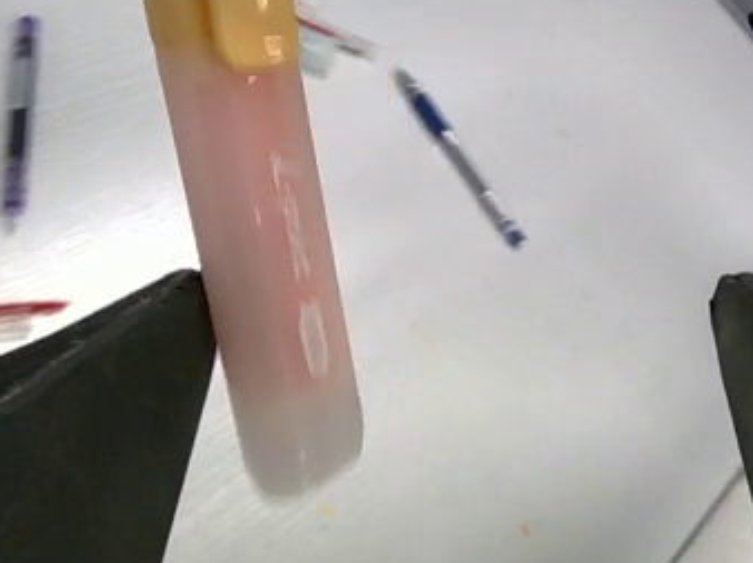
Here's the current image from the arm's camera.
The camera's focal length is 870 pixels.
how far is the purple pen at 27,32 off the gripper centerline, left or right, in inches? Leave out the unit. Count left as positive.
+9.2
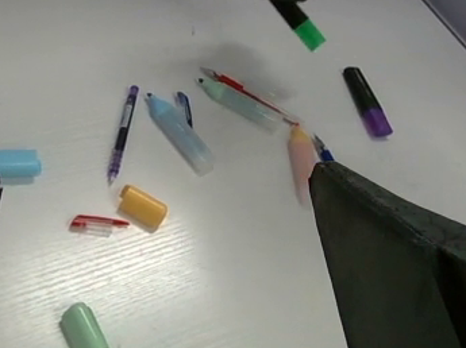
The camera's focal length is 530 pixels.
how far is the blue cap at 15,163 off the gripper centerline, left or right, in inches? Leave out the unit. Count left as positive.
+5.1
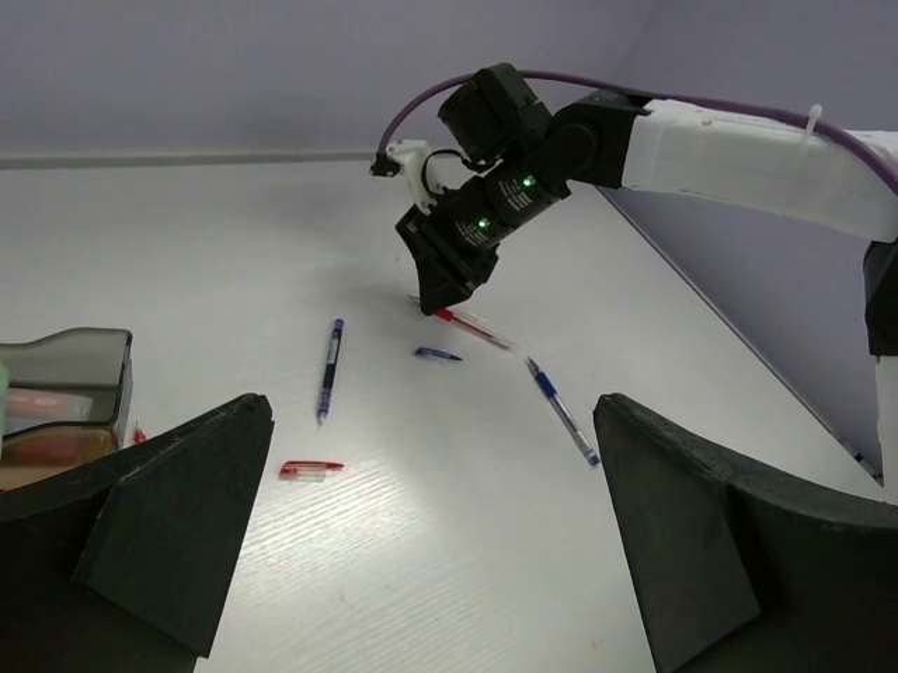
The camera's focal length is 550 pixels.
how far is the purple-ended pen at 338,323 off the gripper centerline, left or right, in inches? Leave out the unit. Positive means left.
+4.2
